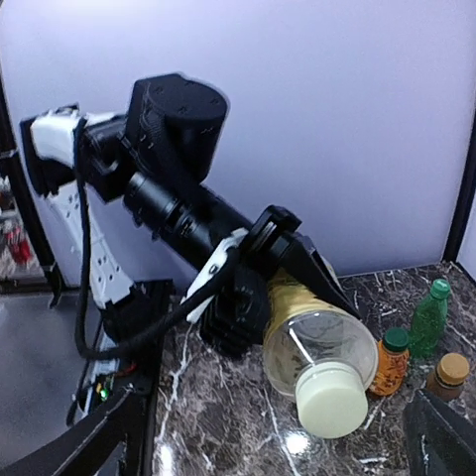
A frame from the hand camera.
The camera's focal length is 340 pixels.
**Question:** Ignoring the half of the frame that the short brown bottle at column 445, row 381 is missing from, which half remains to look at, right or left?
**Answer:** right

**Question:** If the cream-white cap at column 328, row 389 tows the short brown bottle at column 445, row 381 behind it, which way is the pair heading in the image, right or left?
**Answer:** left

